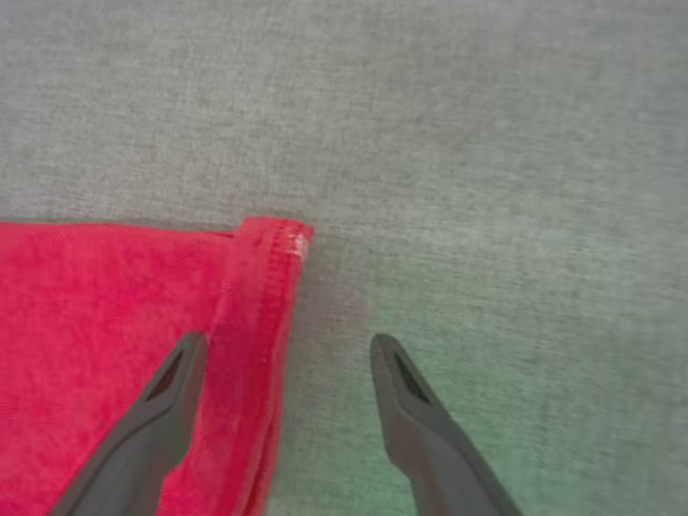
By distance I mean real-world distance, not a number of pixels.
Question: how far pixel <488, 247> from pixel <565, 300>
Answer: About 2.5 cm.

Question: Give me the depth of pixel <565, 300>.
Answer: About 12.0 cm.

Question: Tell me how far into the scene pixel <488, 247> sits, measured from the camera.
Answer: About 12.1 cm.

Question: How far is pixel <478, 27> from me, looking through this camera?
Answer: About 13.6 cm.

